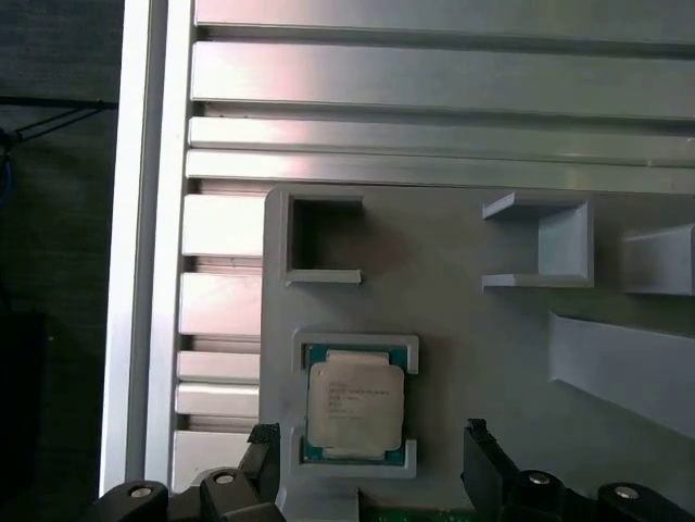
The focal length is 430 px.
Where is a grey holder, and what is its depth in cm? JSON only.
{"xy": [563, 220], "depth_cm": 18.6}
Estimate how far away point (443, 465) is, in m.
0.207
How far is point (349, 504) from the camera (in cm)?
19.8
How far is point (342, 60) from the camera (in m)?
0.221
